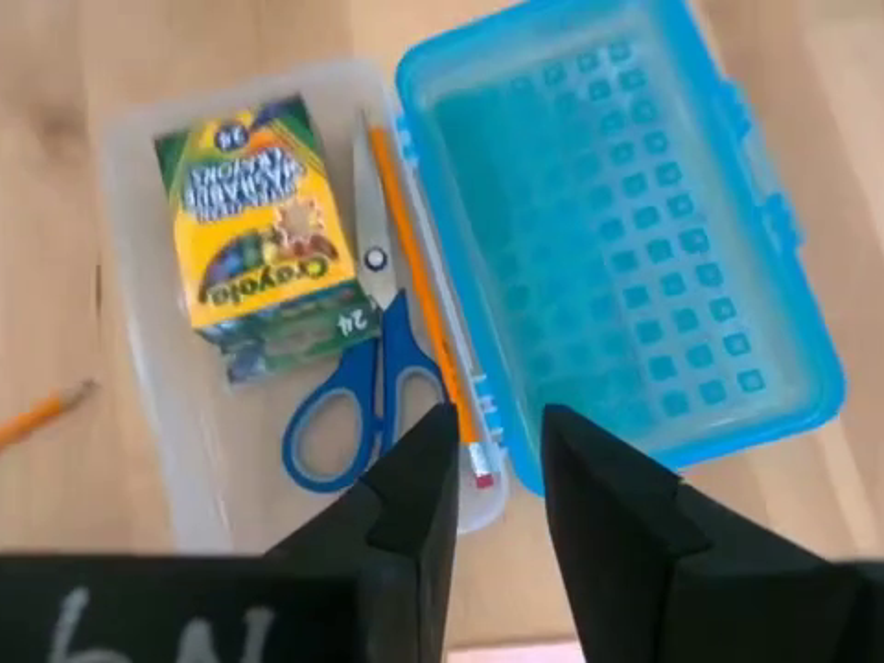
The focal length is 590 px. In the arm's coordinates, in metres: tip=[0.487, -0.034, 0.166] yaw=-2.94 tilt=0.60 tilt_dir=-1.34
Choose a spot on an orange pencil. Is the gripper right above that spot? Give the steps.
Orange pencil: at (418, 277)
Going straight down, the gripper lands at: (473, 455)
Gap right in the picture ≈ -0.024 m
Gap up in the picture ≈ 0.081 m
Picture right, in the arm's axes = (cos(yaw), sin(yaw)) = (cos(-2.94), sin(-2.94)) = (-0.980, -0.200)
Picture up, in the arm's axes = (-sin(yaw), cos(yaw)) = (0.200, -0.980)
Move = gap right × picture right + gap up × picture up = -0.024 × (-0.980, -0.200) + 0.081 × (0.200, -0.980) = (0.040, -0.075) m
New position = tip + move = (0.487, -0.034) + (0.040, -0.075) = (0.527, -0.109) m
Length of the move = √(0.040² + (-0.075)²) = 0.085 m
Lined up (within 0.02 m)? 0.085 ≥ 0.02, so no
